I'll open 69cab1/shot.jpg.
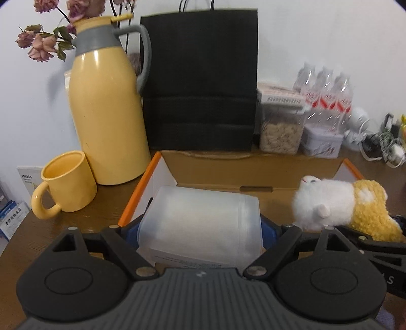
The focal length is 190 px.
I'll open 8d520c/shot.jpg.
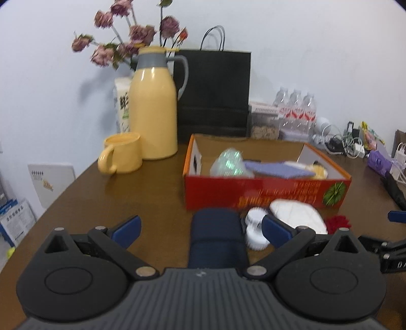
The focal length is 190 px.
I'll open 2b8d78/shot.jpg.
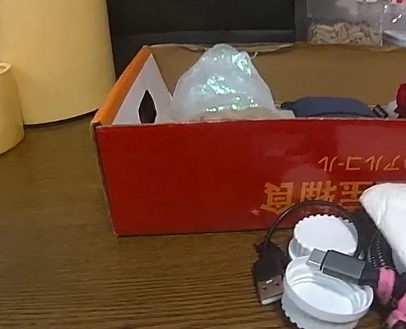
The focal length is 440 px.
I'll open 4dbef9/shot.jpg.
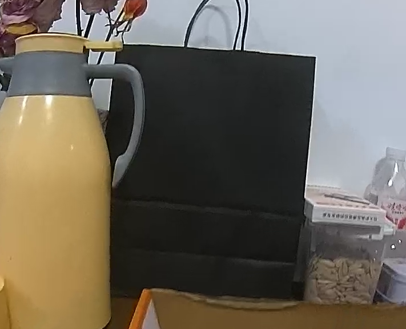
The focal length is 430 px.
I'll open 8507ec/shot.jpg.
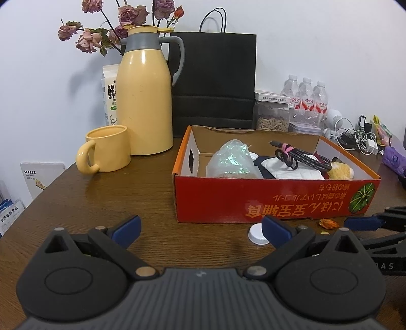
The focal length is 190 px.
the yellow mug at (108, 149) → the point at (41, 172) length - 806 mm
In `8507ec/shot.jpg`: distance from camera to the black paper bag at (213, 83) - 504 mm
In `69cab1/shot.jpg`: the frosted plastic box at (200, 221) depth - 119 mm
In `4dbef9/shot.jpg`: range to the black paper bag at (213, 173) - 532 mm
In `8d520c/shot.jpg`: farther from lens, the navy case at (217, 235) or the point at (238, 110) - The point at (238, 110)
